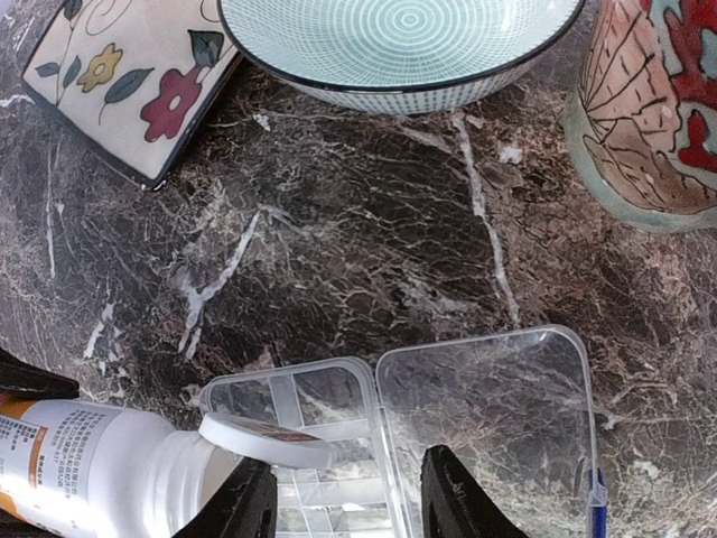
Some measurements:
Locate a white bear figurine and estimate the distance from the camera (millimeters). I don't see a white bear figurine.
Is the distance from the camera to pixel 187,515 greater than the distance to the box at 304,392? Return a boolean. false
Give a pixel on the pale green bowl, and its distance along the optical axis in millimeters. 403,46, 127 mm
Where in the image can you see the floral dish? 124,79
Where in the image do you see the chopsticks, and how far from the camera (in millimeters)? I can't find the chopsticks in this picture.
